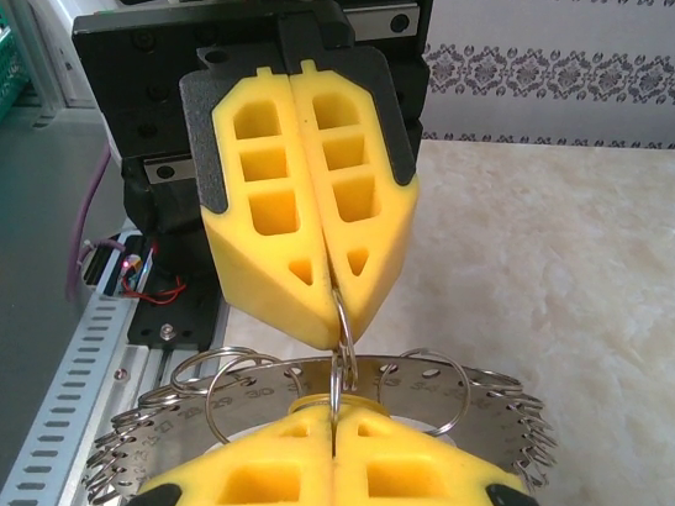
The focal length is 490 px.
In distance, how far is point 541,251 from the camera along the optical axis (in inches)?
20.55

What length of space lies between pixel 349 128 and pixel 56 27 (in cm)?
36.6

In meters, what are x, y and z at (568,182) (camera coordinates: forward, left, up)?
(0.614, -0.292, 0.090)

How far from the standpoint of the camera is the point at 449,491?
0.213 feet

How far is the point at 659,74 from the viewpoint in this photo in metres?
0.679

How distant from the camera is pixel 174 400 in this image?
0.433ft

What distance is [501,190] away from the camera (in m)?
0.594

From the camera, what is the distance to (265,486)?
0.073m

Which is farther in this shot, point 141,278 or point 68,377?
point 141,278

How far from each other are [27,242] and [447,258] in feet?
1.413

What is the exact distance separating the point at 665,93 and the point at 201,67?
0.789 m

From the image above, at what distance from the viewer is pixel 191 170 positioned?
0.549ft

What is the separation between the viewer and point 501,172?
622 mm

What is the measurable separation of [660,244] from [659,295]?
8.4cm

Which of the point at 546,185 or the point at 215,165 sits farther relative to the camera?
the point at 546,185

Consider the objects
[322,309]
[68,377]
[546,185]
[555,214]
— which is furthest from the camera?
[546,185]

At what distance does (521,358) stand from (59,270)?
43.7 cm

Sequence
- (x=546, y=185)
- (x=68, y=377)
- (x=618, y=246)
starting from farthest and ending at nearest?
(x=546, y=185), (x=618, y=246), (x=68, y=377)

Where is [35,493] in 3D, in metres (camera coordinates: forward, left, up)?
(0.325, 0.205, -0.163)

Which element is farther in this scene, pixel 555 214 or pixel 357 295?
pixel 555 214

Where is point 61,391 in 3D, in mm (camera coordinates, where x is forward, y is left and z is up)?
(378, 218, -109)

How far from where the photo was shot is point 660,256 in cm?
52.5

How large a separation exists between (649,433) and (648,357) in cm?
7.7
